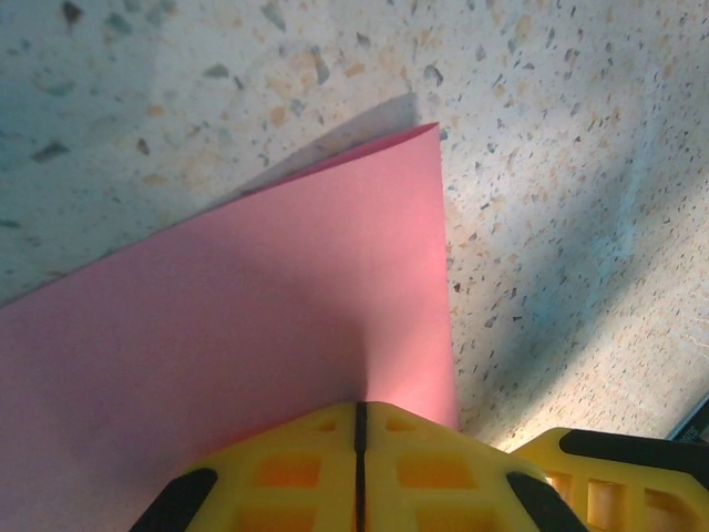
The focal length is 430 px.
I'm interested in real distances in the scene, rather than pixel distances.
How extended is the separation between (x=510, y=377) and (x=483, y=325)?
3.1cm

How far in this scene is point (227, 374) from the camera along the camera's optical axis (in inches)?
2.70

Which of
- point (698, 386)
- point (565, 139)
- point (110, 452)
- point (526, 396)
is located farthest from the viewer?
point (698, 386)

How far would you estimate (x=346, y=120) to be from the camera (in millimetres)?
65

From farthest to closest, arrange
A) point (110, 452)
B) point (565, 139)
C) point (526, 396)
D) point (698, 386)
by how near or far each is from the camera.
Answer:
point (698, 386)
point (526, 396)
point (565, 139)
point (110, 452)

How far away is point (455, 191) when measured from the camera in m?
0.085

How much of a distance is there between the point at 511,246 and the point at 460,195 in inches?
1.02

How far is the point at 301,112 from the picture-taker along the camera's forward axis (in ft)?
0.199

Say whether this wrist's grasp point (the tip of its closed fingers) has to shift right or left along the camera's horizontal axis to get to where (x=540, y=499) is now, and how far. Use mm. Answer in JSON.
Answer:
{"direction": "right", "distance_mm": 23}

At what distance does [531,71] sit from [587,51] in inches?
0.77

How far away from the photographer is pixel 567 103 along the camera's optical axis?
0.096m

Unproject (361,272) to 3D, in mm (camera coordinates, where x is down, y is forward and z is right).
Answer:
(1, 77, 1)

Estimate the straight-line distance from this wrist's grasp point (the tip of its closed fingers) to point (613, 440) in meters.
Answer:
0.062

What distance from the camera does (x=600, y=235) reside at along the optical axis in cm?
13.0

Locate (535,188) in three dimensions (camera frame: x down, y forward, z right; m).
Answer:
(-0.018, 0.101, 0.043)

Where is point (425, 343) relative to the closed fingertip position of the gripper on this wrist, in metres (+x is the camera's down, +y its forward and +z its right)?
(-0.017, 0.003, 0.015)

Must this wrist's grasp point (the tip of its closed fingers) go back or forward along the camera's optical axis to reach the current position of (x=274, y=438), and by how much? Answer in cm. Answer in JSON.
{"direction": "back", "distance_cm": 2.1}

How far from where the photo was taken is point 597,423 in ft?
0.673

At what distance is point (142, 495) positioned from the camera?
0.226 ft

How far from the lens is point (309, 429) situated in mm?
75

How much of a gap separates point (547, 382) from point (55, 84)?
0.156m

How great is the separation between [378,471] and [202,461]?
0.087 feet

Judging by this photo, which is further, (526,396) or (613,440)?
(526,396)

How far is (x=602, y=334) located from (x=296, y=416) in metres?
0.133

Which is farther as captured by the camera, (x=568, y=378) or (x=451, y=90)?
(x=568, y=378)

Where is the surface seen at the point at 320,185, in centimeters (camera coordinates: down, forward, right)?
(-1.2, 6.5, -0.5)

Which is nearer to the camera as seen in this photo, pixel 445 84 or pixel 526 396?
pixel 445 84
